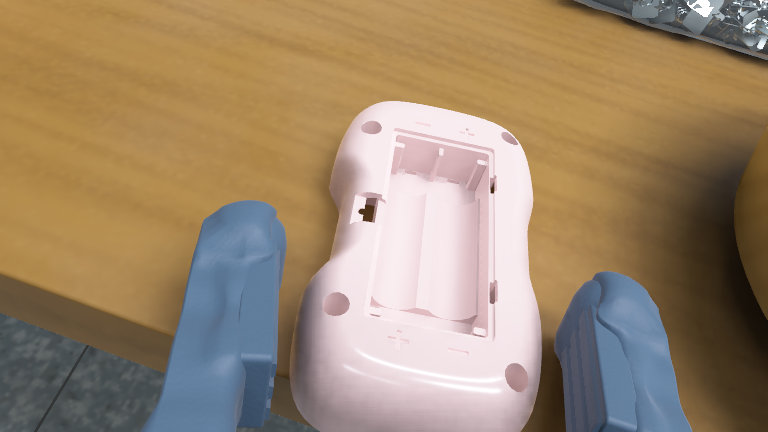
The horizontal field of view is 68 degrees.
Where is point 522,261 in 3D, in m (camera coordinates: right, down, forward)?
(0.030, 0.010, 0.123)

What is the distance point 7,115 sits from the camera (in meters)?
0.146

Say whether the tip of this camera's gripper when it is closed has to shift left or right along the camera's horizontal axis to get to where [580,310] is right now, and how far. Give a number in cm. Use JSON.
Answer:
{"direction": "right", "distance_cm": 3.0}

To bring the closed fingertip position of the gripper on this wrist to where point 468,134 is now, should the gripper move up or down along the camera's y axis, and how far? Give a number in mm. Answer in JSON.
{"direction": "up", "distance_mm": 34}

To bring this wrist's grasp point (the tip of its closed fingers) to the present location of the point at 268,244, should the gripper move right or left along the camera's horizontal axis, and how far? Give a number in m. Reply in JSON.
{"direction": "left", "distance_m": 0.030}

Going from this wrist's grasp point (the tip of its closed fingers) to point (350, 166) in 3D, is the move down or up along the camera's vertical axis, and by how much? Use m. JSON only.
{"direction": "up", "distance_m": 0.025}

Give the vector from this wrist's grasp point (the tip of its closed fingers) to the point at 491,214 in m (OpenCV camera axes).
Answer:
(0.015, -0.014, 0.008)

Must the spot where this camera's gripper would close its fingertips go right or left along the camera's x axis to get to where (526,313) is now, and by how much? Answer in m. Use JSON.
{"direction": "right", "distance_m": 0.019}

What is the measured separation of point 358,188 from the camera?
129mm

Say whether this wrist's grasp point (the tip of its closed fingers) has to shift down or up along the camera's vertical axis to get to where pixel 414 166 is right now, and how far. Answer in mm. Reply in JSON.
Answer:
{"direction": "up", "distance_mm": 27}

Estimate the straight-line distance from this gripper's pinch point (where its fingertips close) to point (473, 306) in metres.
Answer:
0.012

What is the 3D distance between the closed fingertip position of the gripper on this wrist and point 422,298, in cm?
0.4

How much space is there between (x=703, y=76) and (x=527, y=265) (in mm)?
143

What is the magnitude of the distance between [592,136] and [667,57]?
6.7 centimetres

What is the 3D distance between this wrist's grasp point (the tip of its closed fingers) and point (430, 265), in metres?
0.008

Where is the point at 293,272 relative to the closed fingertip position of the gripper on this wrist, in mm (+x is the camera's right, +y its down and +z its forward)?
(-30, -1, 11)

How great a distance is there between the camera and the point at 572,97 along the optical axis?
0.636ft

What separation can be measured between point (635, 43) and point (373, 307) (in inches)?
6.78

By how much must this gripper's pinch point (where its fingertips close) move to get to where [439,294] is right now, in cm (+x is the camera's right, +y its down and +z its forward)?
(0.3, 0.4, 0.5)

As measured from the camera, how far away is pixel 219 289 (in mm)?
95
